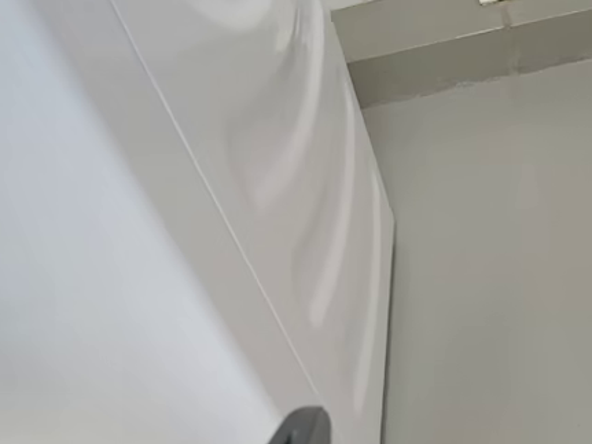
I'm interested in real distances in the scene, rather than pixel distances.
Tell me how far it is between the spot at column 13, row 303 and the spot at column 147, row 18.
14.3 centimetres.
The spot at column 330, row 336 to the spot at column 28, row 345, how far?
20.4 centimetres.
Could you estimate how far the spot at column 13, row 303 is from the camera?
34.6 centimetres.
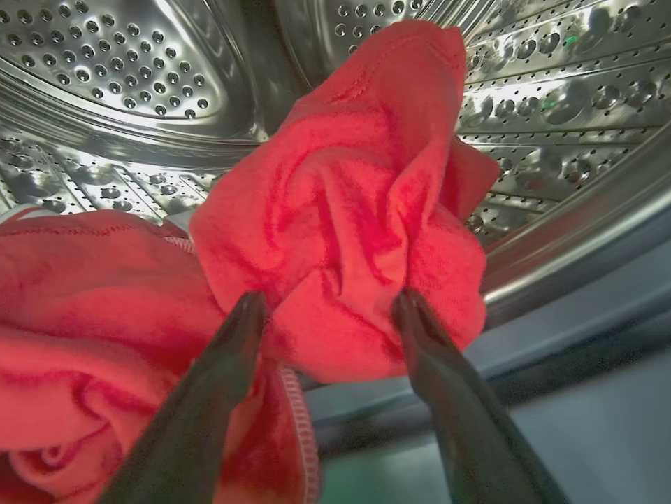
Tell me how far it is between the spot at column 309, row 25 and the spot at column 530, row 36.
20.1 centimetres.
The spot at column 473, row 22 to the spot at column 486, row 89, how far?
6.7 centimetres.
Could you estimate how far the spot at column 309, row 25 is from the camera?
34.1 centimetres.
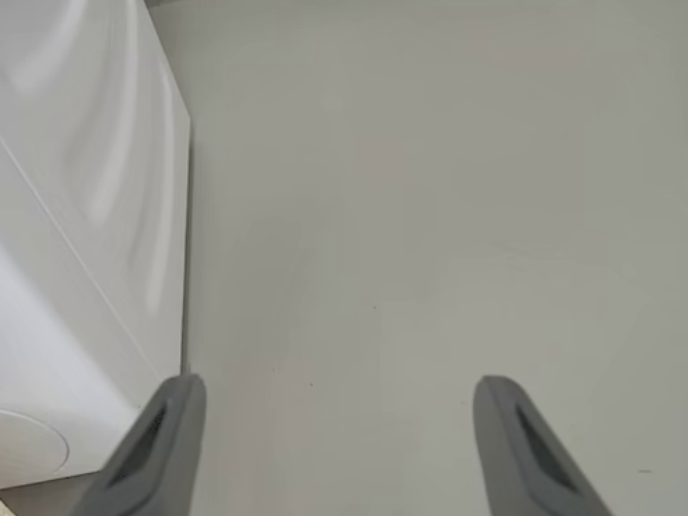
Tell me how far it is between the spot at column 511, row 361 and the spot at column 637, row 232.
17.3 centimetres.
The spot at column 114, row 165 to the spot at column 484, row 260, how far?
31.6 centimetres.
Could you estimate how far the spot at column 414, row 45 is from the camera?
87.2 centimetres.
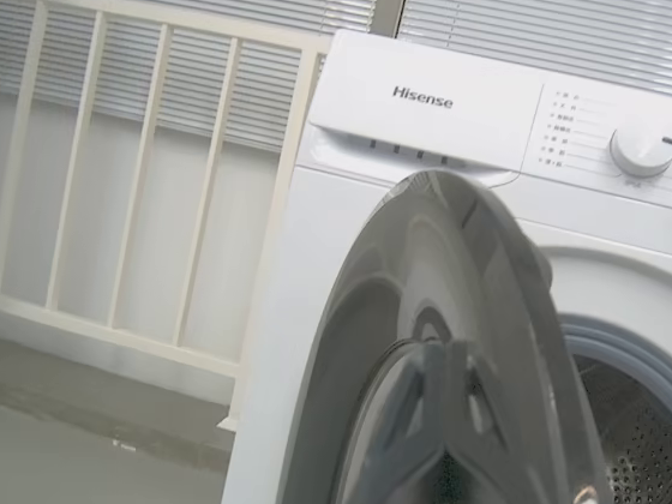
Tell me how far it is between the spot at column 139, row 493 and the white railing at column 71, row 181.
77.8 centimetres.
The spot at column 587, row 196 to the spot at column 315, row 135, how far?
25.4 centimetres.
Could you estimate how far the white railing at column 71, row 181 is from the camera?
157.6 centimetres.
